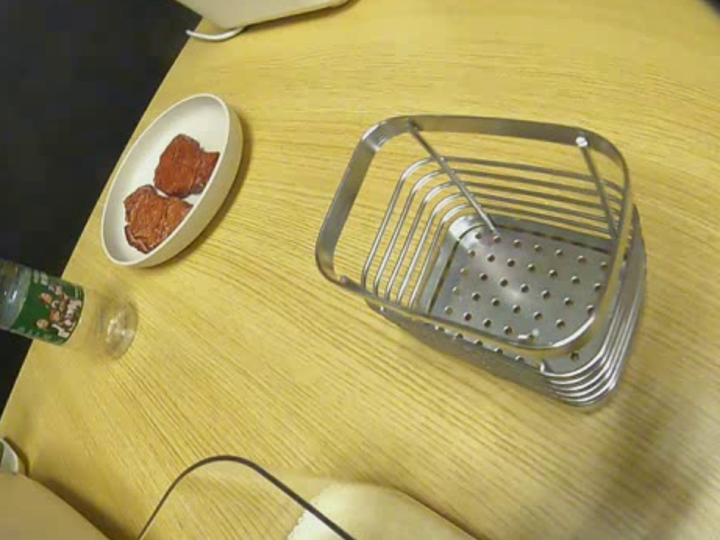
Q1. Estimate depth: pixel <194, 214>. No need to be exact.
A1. 0.39 meters

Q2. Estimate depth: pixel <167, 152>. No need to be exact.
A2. 0.48 meters

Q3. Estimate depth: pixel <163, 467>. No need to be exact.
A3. 0.32 meters

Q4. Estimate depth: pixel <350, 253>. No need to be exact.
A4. 0.31 meters

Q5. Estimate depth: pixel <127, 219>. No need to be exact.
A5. 0.47 meters

